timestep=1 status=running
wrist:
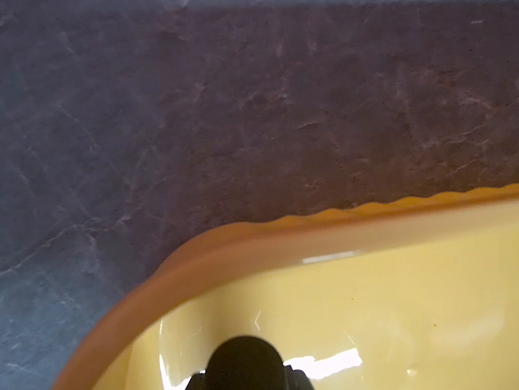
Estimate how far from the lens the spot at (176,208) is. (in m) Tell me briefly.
About 0.116 meters from the camera.

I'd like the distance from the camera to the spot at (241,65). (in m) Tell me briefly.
0.115 meters from the camera.

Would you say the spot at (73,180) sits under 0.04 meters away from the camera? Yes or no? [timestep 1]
no

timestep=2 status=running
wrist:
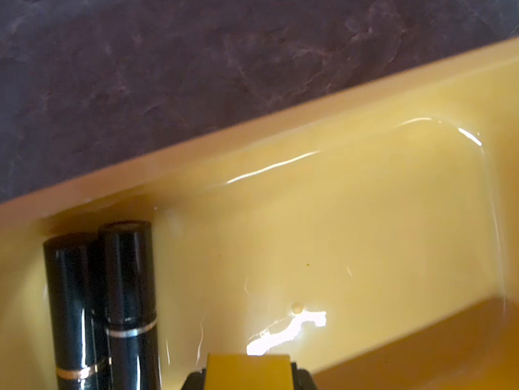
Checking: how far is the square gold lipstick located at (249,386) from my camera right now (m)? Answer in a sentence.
It's 0.080 meters away.

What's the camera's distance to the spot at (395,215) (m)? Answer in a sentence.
Its depth is about 0.158 meters.

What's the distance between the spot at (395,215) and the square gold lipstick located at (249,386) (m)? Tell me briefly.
Estimated: 0.109 meters.

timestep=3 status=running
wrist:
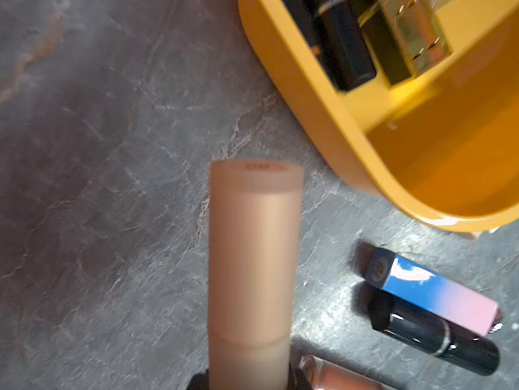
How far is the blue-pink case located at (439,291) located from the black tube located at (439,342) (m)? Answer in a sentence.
They're about 0.026 meters apart.

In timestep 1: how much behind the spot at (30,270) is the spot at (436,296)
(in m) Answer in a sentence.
The gap is 0.031 meters.

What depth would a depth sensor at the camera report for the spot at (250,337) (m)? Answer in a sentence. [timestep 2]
That's 0.153 meters.

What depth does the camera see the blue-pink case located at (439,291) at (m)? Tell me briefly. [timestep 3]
Roughly 0.175 meters from the viewpoint.

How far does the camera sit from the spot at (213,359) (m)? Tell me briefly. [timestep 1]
Maybe 0.076 meters.

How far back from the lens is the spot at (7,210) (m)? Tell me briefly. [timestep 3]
Roughly 0.150 meters.

